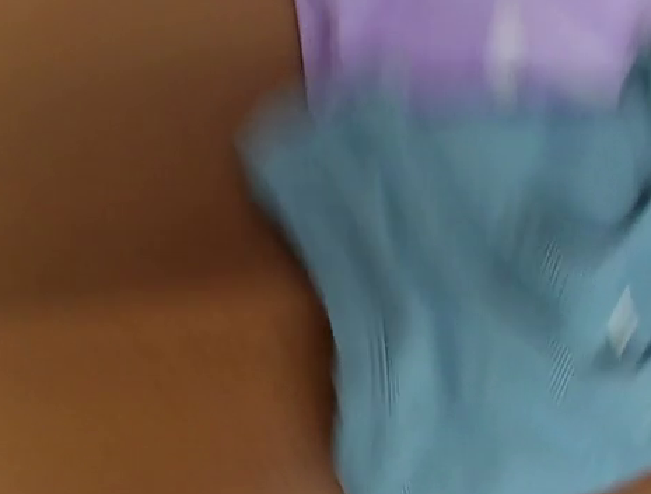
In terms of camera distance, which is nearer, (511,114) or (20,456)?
(20,456)

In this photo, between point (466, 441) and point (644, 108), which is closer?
point (466, 441)

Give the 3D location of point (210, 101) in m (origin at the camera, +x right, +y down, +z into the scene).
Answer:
(-0.048, -0.061, 0.238)

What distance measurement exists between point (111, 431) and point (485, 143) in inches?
7.23

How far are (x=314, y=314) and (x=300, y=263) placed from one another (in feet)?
0.066

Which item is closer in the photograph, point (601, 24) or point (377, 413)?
point (377, 413)

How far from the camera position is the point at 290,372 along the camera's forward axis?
217 mm

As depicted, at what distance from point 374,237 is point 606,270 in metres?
0.093

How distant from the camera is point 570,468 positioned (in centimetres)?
20.1

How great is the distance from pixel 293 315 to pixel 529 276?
9.1cm

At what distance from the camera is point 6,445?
0.198 m

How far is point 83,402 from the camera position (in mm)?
206

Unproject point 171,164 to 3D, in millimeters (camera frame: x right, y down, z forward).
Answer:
(-62, -34, 231)

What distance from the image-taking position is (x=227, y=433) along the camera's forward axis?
0.210 meters

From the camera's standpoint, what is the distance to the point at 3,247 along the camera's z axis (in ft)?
0.708

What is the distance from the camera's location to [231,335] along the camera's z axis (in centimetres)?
21.8

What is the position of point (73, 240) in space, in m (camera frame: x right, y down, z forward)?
(-0.101, -0.005, 0.220)

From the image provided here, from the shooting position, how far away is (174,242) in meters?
0.224

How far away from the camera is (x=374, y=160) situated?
0.732ft

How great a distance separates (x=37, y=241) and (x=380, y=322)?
0.140 metres

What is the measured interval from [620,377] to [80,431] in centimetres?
21.2
